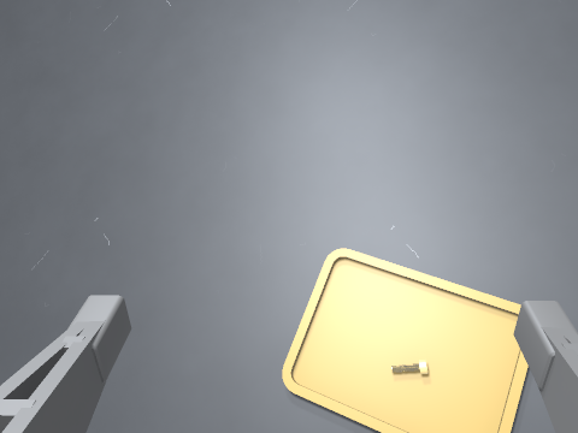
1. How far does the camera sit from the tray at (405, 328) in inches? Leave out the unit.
16.3
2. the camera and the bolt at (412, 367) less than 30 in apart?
Yes
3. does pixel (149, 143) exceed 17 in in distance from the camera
Yes
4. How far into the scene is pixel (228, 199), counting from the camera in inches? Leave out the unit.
20.0
